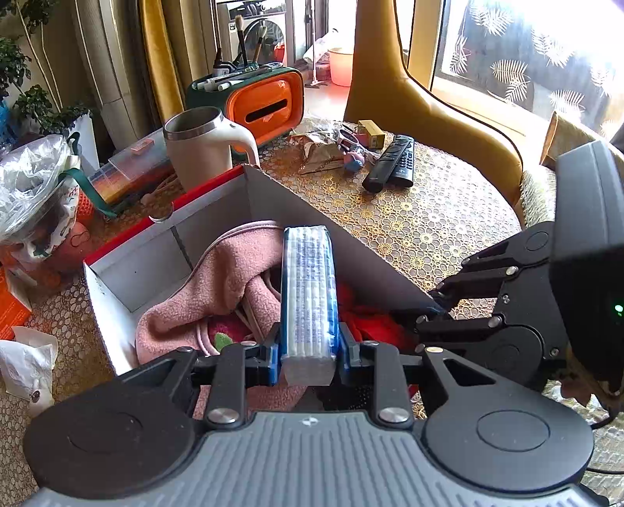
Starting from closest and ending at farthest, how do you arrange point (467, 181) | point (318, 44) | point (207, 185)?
point (207, 185) → point (467, 181) → point (318, 44)

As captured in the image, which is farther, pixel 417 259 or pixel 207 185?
pixel 417 259

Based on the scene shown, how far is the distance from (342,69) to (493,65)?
1.29m

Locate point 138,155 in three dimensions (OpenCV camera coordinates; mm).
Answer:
(-320, -196, 456)

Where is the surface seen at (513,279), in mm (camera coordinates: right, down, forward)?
(121, 11, 142)

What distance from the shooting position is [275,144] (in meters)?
0.54

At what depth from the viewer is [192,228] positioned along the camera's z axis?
31.0 centimetres

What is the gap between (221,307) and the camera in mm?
226

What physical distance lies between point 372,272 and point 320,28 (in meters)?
2.92

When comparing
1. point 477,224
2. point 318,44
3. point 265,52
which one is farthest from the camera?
point 318,44

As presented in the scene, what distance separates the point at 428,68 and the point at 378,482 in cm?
119.1

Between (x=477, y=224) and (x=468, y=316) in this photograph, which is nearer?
(x=468, y=316)

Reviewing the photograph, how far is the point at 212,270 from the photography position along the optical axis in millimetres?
235

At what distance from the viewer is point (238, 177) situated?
1.028 feet

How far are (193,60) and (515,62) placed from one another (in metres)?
2.26

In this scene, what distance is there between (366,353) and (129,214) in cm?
47.6

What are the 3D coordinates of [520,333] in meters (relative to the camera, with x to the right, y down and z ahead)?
(0.103, 0.036, 0.113)

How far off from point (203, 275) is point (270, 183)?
0.12 m

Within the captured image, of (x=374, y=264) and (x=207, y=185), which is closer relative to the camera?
(x=374, y=264)

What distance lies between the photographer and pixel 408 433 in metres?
0.05

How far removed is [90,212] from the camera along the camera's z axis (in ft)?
1.26

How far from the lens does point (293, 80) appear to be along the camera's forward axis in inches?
18.51

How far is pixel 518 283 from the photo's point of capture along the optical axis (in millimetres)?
136
